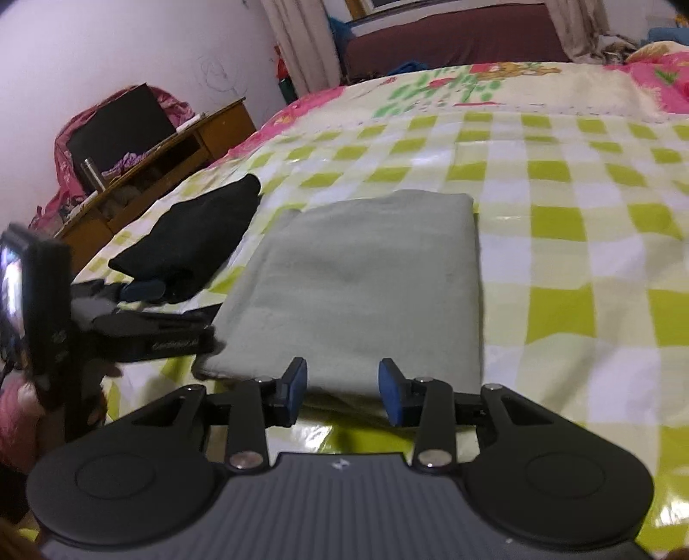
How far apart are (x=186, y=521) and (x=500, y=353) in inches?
8.06

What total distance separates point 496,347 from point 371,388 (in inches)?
4.01

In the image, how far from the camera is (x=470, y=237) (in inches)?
9.75

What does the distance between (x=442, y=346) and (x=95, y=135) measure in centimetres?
190.1

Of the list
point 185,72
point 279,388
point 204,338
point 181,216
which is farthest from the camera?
point 185,72

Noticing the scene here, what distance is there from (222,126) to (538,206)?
5.397 feet

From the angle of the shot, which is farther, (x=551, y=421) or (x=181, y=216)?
(x=181, y=216)

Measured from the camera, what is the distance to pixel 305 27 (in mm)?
1825

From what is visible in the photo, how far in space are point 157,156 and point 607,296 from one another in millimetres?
1661

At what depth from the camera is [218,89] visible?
6.090 ft

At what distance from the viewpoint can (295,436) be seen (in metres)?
0.189

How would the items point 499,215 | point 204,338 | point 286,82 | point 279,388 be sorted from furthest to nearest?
point 286,82 → point 499,215 → point 204,338 → point 279,388

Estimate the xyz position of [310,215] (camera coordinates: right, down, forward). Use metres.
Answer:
(-0.029, -0.074, 0.307)

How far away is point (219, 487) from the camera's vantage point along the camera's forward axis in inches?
1.88

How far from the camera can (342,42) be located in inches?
75.08

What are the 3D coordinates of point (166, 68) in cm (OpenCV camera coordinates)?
(-113.4, -145.7, 149.7)

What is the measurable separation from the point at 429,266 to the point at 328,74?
7.944 feet

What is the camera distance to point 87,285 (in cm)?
22.3

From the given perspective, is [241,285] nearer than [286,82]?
Yes

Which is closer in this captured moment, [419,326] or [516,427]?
[516,427]

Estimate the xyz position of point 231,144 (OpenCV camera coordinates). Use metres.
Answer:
(-0.579, -0.783, 1.522)

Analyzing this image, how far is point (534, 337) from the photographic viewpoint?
18.9 cm

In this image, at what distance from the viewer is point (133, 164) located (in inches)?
51.25
